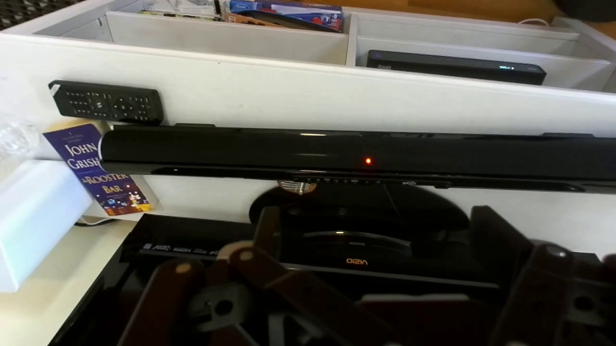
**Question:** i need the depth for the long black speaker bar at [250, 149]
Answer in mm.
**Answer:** 512 millimetres

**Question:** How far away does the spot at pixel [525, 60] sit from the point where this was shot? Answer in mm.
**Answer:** 721 millimetres

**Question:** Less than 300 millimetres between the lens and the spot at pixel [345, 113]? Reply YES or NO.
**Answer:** NO

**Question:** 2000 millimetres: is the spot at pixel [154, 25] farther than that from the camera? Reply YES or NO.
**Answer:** NO

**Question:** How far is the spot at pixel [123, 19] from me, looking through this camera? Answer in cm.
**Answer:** 79.1 centimetres

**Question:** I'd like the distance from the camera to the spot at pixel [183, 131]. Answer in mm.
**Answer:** 531 millimetres

